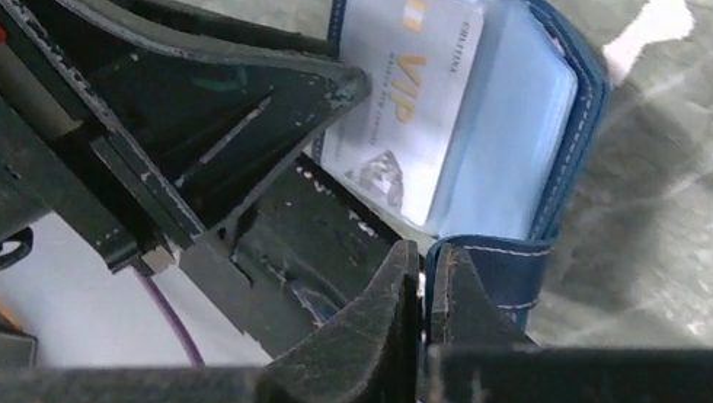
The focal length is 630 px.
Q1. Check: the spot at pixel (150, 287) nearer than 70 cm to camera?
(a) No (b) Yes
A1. (b)

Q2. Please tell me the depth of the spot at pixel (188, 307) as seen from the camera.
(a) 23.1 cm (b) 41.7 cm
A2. (b)

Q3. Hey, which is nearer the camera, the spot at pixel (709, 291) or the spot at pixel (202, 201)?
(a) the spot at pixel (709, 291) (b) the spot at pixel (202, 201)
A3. (a)

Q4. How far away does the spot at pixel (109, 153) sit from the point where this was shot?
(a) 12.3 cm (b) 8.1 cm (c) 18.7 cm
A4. (c)

